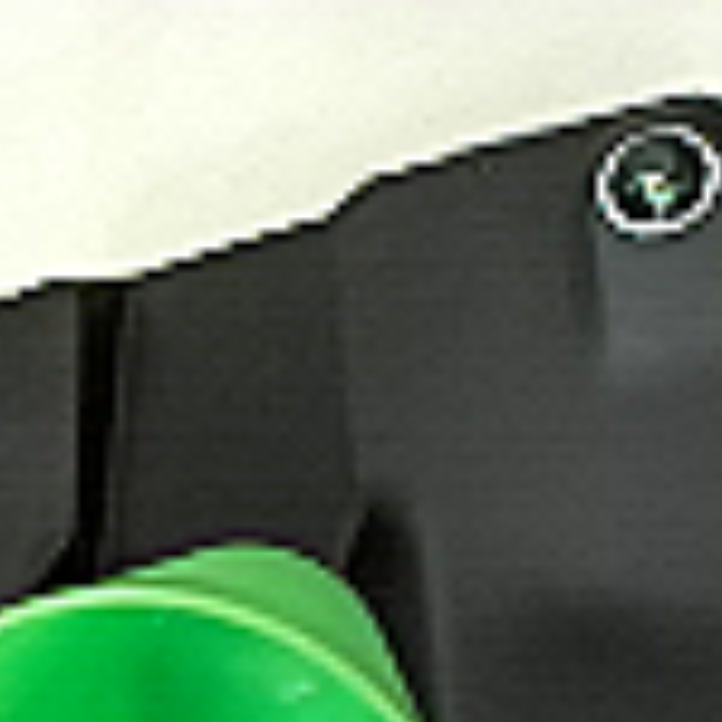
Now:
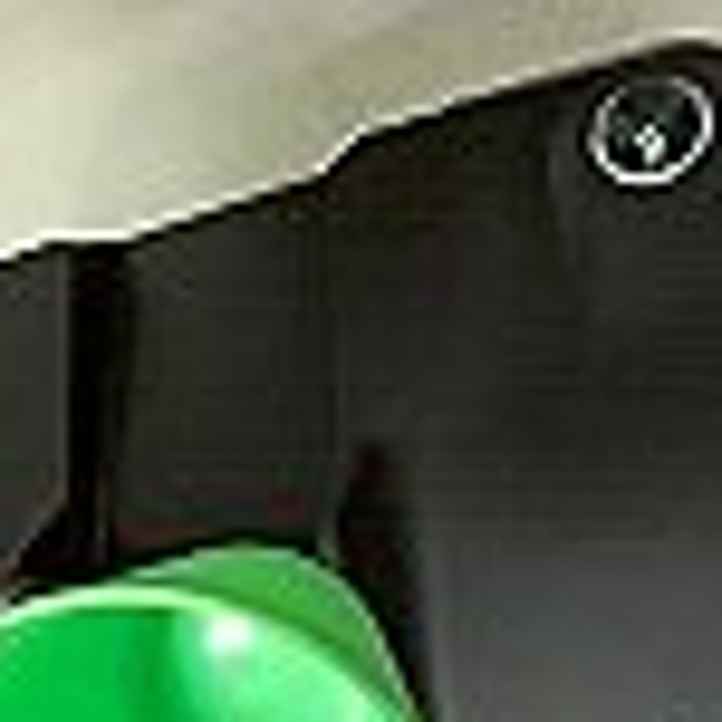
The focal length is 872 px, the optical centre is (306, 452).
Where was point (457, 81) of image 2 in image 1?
[465, 124]
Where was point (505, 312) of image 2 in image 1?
[513, 360]
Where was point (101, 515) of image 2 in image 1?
[107, 552]
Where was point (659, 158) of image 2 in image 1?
[669, 207]
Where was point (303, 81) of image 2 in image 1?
[308, 119]
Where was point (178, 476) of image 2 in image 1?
[184, 517]
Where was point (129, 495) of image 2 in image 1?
[135, 536]
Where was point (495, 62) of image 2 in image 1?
[499, 102]
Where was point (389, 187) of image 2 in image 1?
[397, 233]
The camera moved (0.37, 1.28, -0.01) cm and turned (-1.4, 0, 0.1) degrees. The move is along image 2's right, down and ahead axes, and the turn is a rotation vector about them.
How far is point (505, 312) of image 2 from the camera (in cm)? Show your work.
In image 1: (513, 360)
Lens distortion: small
Corrected for the turn = (513, 360) rotated by (1.4, 0, -0.1) degrees = (513, 338)
Disparity in y = 338 − 312 = 26 px
Pixels from centre = 338 − 452 = -114 px
Depth = (focal length × move down − pixels from centre × move ahead) ÷ disparity = (872 × 1.28 − (-114) × (-0.01)) ÷ 26 = (1116.16 − 1.14) ÷ 26 = 1115.02 ÷ 26 = 42.9 cm
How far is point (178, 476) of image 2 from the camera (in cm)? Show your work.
In image 1: (184, 517)
Lens distortion: small
Corrected for the turn = (184, 517) rotated by (1.4, 0, -0.1) degrees = (184, 496)
Disparity in y = 496 − 476 = 20 px
Pixels from centre = 496 − 452 = 44 px
Depth = (focal length × move down − pixels from centre × move ahead) ÷ disparity = (872 × 1.28 − 44 × (-0.01)) ÷ 20 = (1116.16 − (-0.44)) ÷ 20 = 1116.6 ÷ 20 = 55.8 cm
